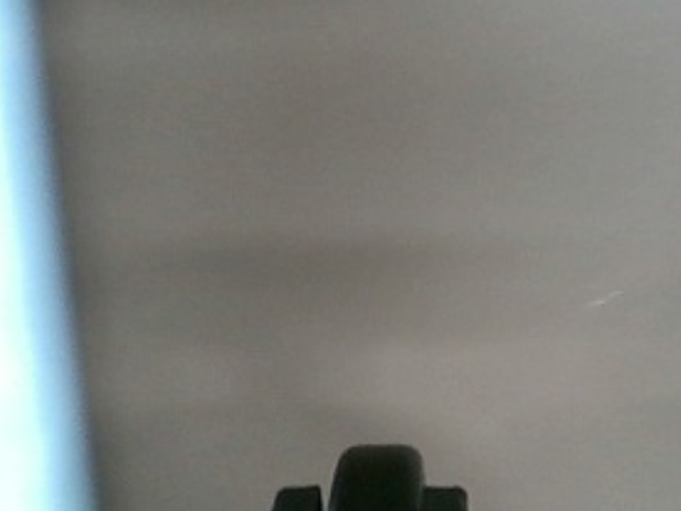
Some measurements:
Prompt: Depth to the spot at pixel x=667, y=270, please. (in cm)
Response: around 26.1 cm

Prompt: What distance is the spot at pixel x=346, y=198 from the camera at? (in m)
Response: around 0.263 m

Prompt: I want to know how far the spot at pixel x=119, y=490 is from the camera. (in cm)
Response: around 30.6 cm

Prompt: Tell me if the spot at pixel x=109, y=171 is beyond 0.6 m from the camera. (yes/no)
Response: no

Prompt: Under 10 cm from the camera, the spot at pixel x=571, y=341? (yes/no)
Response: no

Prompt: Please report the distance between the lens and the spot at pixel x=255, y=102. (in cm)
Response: around 25.6 cm

